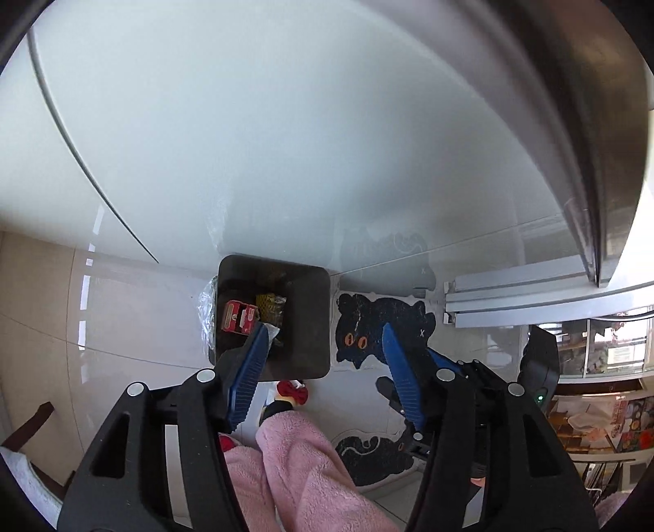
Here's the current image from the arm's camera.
[request] Please give distance of pixel <434, 376> from the yellow wrapper near <271, 309>. (Unit: mm)
[reply] 498 mm
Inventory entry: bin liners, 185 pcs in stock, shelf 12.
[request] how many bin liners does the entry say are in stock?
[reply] The entry lists 185 pcs of bin liners in stock.
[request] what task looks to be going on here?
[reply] Probably putting items into or taking them out of the dark bin on the floor with the gripper.
[request] In this picture, how far from the camera is the red carton near <239, 317>? (Unit: mm)
[reply] 454 mm
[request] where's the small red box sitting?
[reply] The red box is inside the dark bin, next to a yellowish wrapper.
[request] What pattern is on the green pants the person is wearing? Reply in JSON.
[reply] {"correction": "the pants are pink, not green, and look plain and fuzzy with no clear pattern"}
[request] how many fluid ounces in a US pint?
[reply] A US pint is 16 US fluid ounces.
[request] How far back from the lens is the black cat-shaped mat near <376, 331>? (Unit: mm)
[reply] 913 mm
